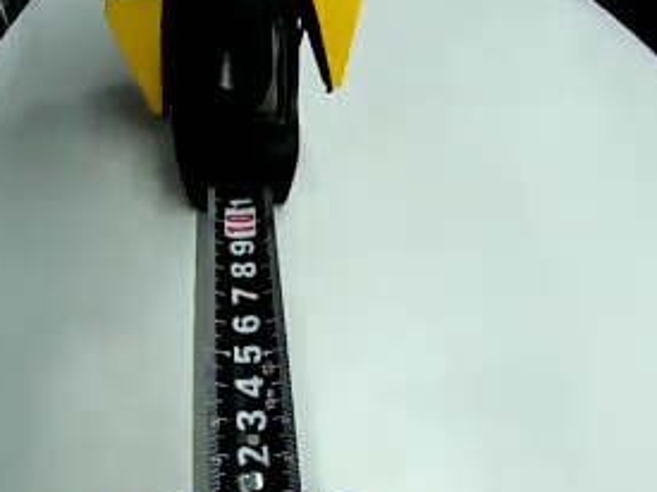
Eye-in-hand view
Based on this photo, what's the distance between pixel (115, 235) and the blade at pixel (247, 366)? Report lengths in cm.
7.8

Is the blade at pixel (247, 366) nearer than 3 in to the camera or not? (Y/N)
N

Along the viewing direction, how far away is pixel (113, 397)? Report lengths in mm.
136

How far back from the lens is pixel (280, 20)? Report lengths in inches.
6.3

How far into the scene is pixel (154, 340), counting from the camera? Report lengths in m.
0.150

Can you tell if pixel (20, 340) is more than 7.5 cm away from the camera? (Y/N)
Y

